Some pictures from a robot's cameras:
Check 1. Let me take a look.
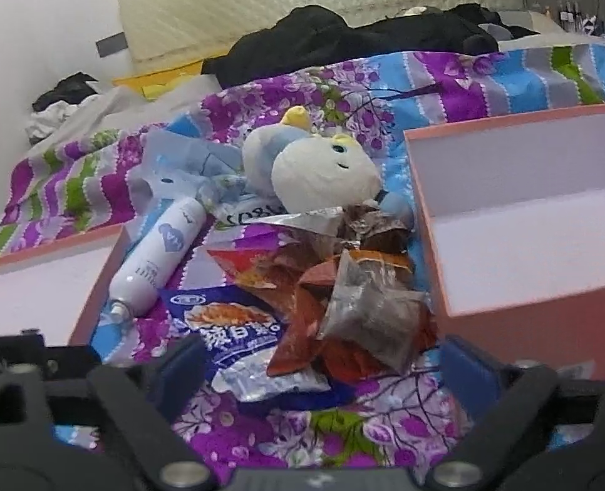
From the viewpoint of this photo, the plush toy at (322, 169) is 49.7cm away.
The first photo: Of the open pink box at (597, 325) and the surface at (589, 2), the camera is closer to the open pink box at (597, 325).
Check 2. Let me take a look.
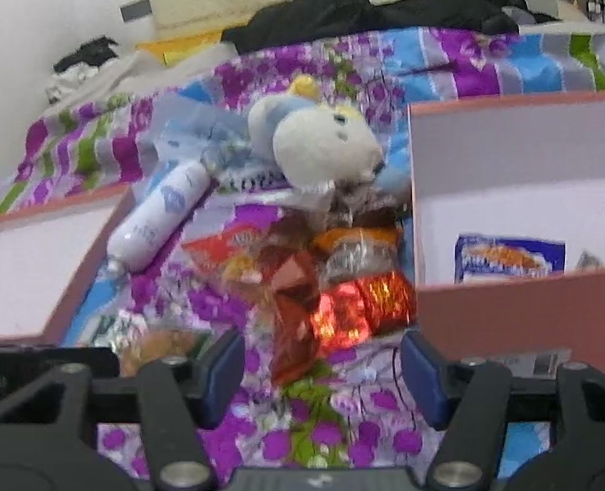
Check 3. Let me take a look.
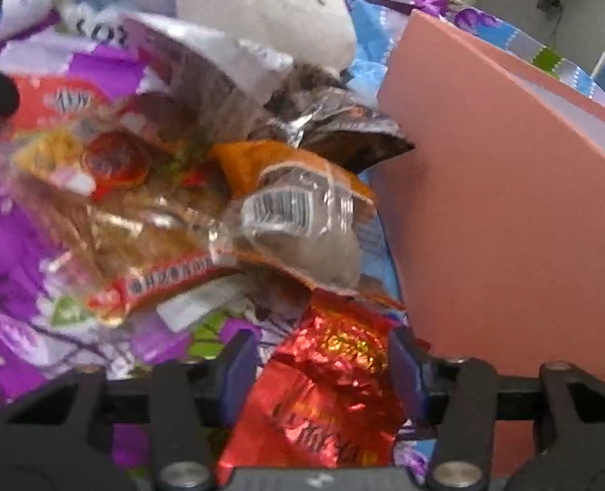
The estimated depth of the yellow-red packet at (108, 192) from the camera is 19.0cm.
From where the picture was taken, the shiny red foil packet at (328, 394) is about 15.4cm away.
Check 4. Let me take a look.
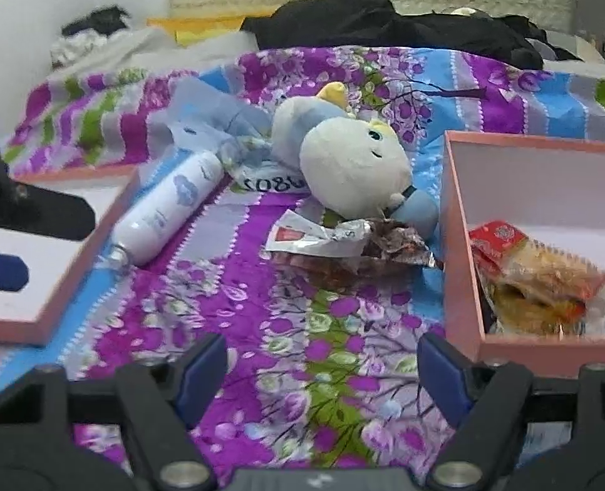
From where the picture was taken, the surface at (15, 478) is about 4.9cm away.
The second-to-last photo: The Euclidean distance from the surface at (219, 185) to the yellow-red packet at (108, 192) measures 6.2cm.
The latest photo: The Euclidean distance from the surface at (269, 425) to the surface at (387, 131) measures 34.2cm.
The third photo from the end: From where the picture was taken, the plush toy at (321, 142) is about 49.0cm away.
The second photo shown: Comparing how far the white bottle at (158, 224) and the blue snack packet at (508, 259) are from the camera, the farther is the white bottle.
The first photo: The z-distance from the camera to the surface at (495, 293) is 41.9cm.
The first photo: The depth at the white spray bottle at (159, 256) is 55.2cm.
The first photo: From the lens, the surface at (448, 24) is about 97.6cm away.
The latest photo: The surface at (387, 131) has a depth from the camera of 50.7cm.
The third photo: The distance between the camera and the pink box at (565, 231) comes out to 12.4cm.
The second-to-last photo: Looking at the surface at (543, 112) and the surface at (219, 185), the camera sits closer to the surface at (543, 112).
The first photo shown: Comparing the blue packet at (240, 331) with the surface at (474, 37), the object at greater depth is the surface at (474, 37).
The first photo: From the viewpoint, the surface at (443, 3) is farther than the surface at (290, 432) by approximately 140.9cm.
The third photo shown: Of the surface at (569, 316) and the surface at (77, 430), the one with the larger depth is the surface at (569, 316).
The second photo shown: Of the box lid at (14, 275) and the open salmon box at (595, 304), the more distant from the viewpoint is the box lid.
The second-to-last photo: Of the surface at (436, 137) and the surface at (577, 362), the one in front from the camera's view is the surface at (577, 362).
